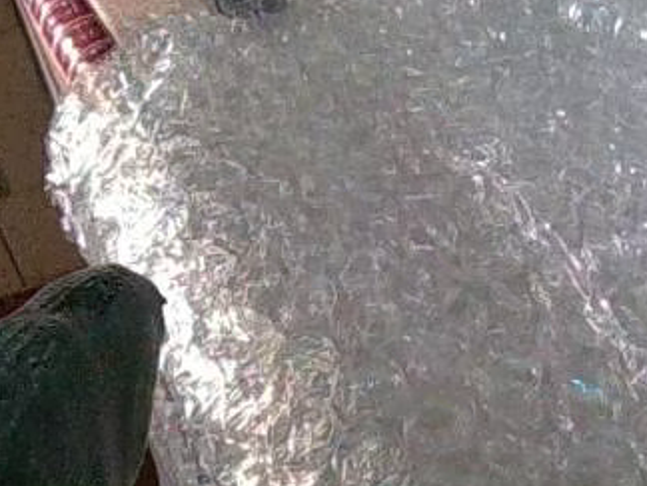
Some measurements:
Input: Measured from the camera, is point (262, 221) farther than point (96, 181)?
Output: no
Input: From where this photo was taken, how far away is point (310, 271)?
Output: 14.0 centimeters
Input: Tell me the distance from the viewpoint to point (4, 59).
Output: 37.2 centimeters
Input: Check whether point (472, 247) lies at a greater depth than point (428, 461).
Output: yes
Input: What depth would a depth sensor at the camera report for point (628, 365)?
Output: 11.2 centimeters
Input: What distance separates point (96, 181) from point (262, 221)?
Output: 5.0 centimeters
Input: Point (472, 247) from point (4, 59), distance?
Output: 30.2 centimeters
